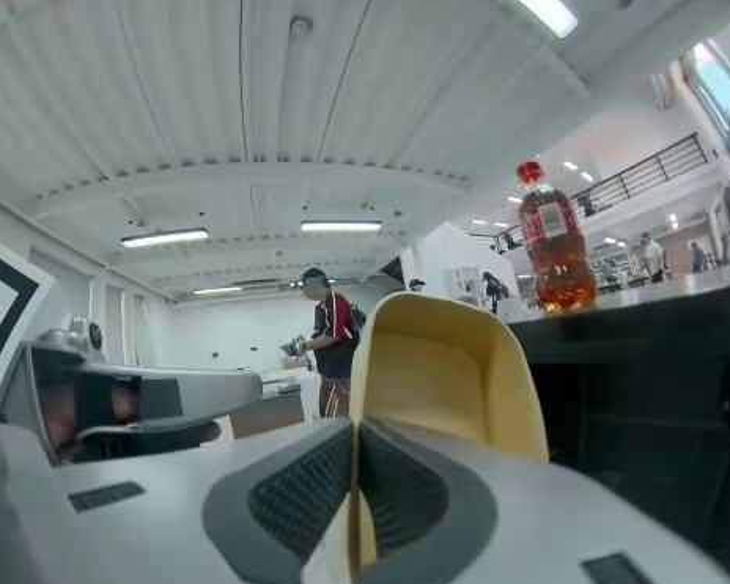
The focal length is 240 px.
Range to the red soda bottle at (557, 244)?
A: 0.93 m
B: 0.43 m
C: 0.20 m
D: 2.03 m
C
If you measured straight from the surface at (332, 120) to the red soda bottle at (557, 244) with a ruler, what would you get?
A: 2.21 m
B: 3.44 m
A
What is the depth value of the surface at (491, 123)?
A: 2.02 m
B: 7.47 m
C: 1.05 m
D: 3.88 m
A
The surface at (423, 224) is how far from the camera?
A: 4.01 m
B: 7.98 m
A
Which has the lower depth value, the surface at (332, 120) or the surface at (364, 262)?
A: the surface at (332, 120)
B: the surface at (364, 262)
A
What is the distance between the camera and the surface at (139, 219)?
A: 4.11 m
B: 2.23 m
B
